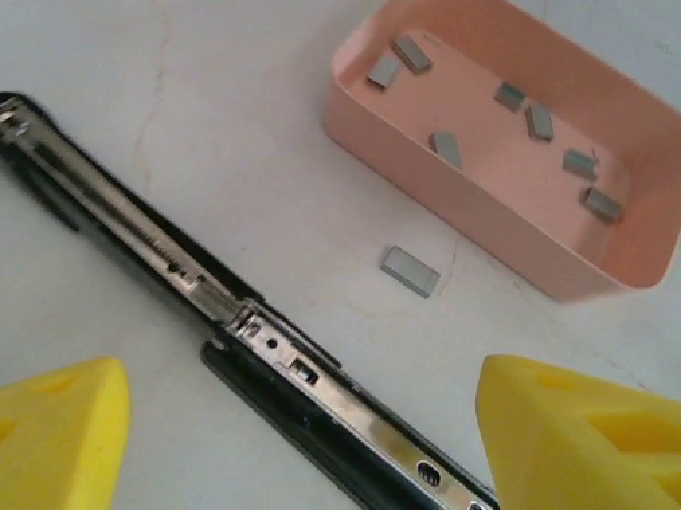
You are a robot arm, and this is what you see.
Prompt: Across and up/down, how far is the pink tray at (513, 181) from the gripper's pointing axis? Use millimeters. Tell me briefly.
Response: It's 119 millimetres right and 53 millimetres down.

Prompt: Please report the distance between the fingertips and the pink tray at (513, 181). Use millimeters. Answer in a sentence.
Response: From the end effector fingertips to the pink tray at (513, 181) it is 238 millimetres.

